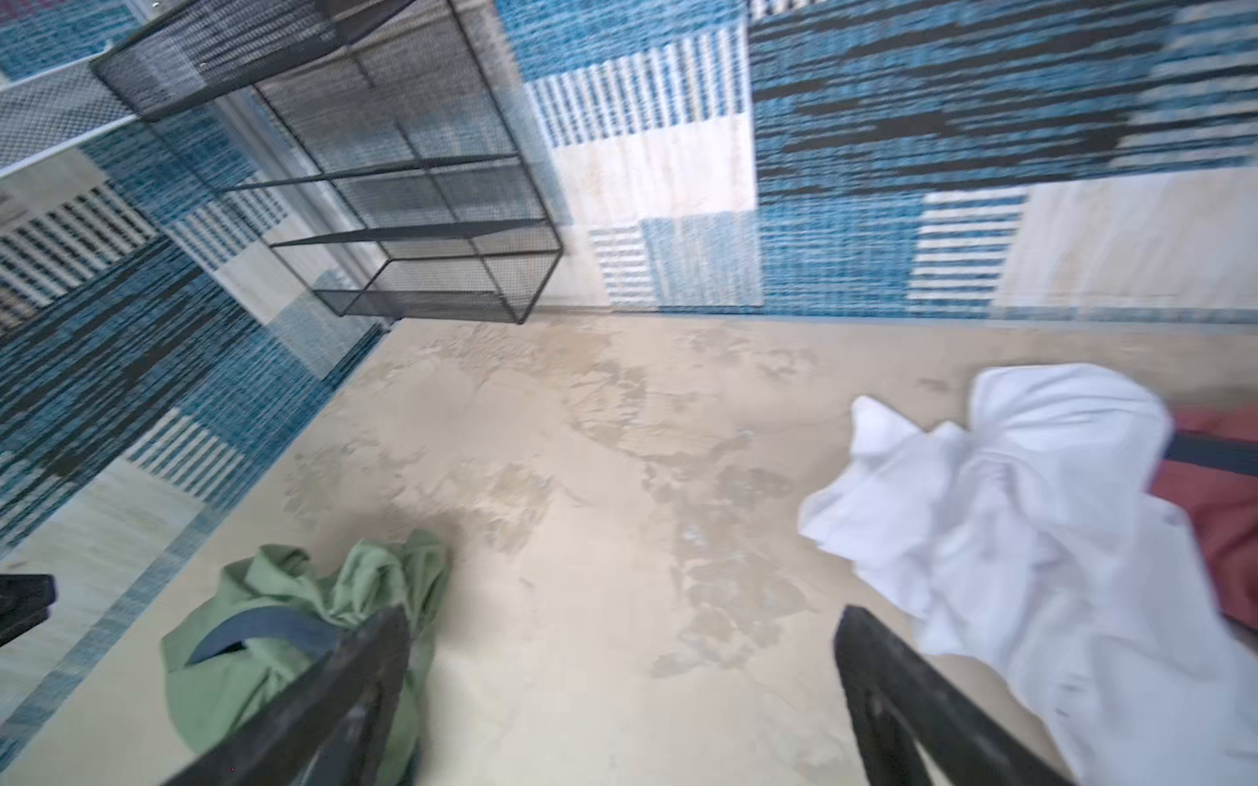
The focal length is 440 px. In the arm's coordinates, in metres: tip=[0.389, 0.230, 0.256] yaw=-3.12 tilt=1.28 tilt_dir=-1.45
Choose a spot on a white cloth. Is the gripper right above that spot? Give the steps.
White cloth: at (1006, 530)
Going straight down, the gripper lands at: (741, 782)
Gap right in the picture: about 0.174 m
Gap up in the picture: about 0.092 m
Picture right, in the arm's axes = (cos(yaw), sin(yaw)) = (cos(-3.12), sin(-3.12)) = (-1.000, -0.022)
Picture up, in the arm's axes = (-sin(yaw), cos(yaw)) = (0.022, -1.000)
Move = gap right * picture right + gap up * picture up = 0.174 * (-1.000, -0.022) + 0.092 * (0.022, -1.000) = (-0.172, -0.096) m
New position = tip + move = (0.389, 0.230) + (-0.172, -0.096) = (0.217, 0.134) m
Length of the move = sqrt((-0.172)^2 + (-0.096)^2) = 0.197 m
Lined up (within 0.02 m)? 0.197 >= 0.02, so no
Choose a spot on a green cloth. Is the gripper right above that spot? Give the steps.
Green cloth: at (216, 692)
Going straight down, the gripper lands at: (741, 782)
Gap right in the picture: about -0.310 m
Gap up in the picture: about 0.044 m
Picture right, in the arm's axes = (cos(yaw), sin(yaw)) = (cos(-3.12), sin(-3.12)) = (-1.000, -0.022)
Picture up, in the arm's axes = (-sin(yaw), cos(yaw)) = (0.022, -1.000)
Move = gap right * picture right + gap up * picture up = -0.310 * (-1.000, -0.022) + 0.044 * (0.022, -1.000) = (0.311, -0.037) m
New position = tip + move = (0.389, 0.230) + (0.311, -0.037) = (0.700, 0.193) m
Length of the move = sqrt(0.311^2 + (-0.037)^2) = 0.313 m
Lined up (within 0.02 m)? 0.313 >= 0.02, so no
